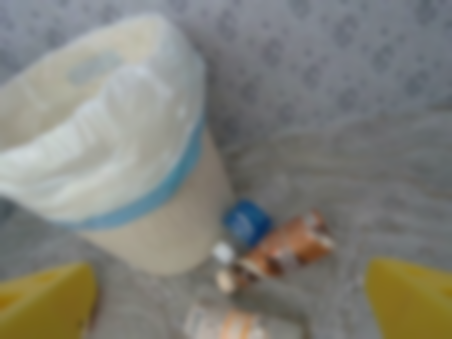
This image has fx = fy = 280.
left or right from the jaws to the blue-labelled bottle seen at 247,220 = Right.
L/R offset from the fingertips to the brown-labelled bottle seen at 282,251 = Right: 0.070 m.
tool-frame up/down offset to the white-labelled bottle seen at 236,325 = Down: 0.214 m.
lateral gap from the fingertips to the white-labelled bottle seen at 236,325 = Right: 0.011 m.
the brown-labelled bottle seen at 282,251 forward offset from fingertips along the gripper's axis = 0.201 m.
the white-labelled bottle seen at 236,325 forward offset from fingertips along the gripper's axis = 0.132 m.
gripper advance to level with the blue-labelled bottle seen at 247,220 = 0.248 m.
